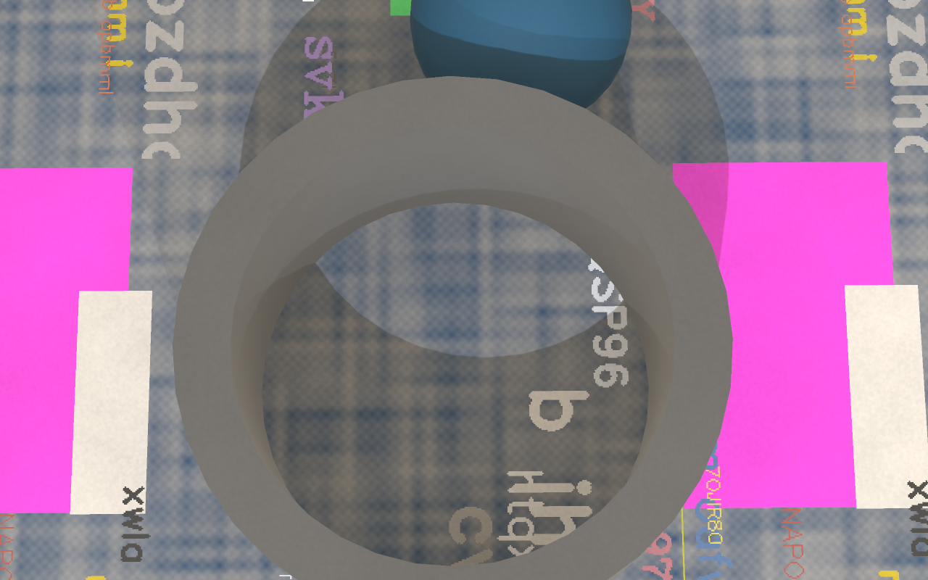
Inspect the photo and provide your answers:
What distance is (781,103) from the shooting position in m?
0.372

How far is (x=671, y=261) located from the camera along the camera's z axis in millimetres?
315

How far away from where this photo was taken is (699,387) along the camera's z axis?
1.018ft

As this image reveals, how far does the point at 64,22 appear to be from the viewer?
376 millimetres

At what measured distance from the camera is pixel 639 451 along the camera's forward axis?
35.6cm

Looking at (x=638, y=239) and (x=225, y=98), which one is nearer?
(x=638, y=239)

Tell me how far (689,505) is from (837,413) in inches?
1.36

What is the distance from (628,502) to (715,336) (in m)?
0.032

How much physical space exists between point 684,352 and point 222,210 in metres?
0.083

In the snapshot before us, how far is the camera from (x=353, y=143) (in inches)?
12.61

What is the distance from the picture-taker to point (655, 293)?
12.90 inches

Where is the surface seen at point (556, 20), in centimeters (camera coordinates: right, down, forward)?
(1.7, -4.9, 33.3)

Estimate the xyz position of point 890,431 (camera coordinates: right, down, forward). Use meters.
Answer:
(0.083, 0.028, 0.357)

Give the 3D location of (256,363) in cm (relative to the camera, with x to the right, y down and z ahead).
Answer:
(-4.0, 1.4, 34.8)

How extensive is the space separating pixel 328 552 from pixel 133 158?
0.106 metres

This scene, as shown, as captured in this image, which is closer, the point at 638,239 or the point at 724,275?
the point at 638,239

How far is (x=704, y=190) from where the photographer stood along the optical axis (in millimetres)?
368

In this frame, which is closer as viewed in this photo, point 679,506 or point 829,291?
point 679,506

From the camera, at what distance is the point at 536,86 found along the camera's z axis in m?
0.338

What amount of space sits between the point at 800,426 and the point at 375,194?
0.094m

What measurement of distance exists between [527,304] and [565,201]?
0.095 ft
